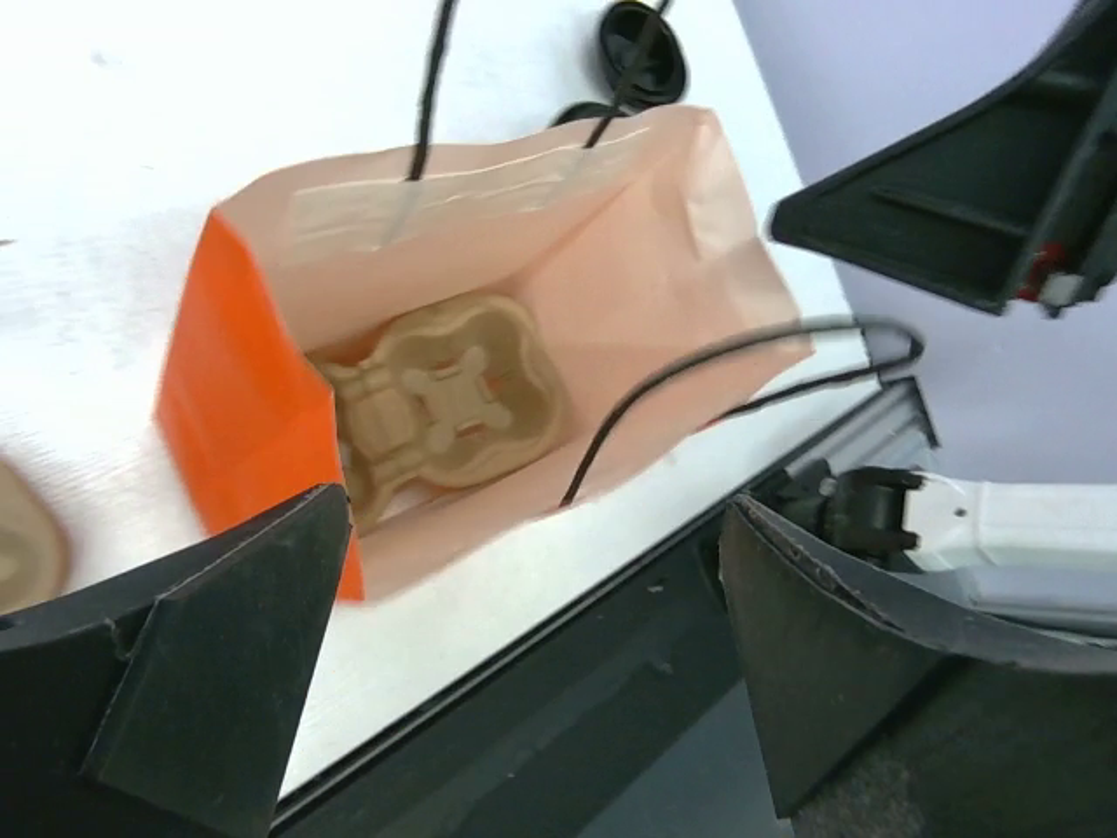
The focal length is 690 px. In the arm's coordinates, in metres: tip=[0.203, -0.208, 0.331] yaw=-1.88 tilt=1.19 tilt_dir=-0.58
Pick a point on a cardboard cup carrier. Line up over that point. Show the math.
Cardboard cup carrier: pixel (445, 393)
Spot straight below the gripper: (256, 547)
Gap right in the picture: about 0.090 m
Gap up in the picture: about 0.096 m
Picture right, in the arm's axes = (cos(yaw), sin(yaw)) = (cos(-1.88), sin(-1.88)) = (-0.304, -0.953)
Picture up, in the arm's axes = (-sin(yaw), cos(yaw)) = (0.953, -0.304)
Move = gap right * picture right + gap up * picture up = 0.090 * (-0.304, -0.953) + 0.096 * (0.953, -0.304) = (0.064, -0.115) m
Target = tip + move = (0.203, -0.208) + (0.064, -0.115) = (0.267, -0.323) m
Length of the move = sqrt(0.064^2 + (-0.115)^2) = 0.132 m
Lined up to begin with (within 0.02 m)? 0.132 >= 0.02, so no
